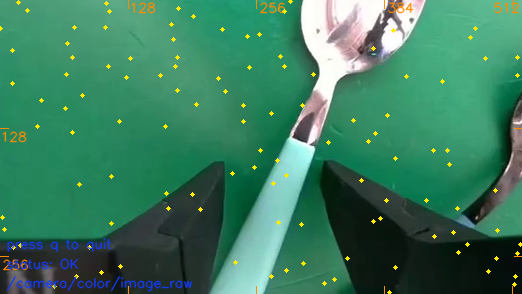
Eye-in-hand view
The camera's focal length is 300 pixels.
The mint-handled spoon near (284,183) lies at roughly 9.5 cm from the camera.
